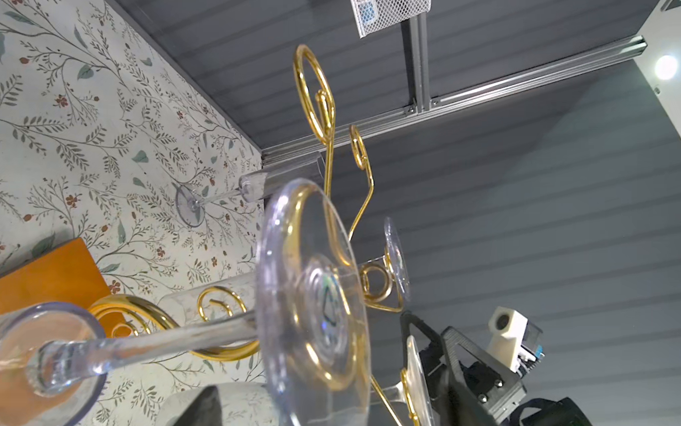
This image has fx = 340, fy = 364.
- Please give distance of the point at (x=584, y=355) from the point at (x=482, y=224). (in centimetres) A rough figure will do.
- 29cm
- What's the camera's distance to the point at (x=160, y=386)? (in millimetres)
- 442mm
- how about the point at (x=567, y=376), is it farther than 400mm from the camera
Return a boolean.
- true
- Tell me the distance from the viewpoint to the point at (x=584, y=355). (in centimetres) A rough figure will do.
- 66cm
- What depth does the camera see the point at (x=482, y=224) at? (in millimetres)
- 778mm
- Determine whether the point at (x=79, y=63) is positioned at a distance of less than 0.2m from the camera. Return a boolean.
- false
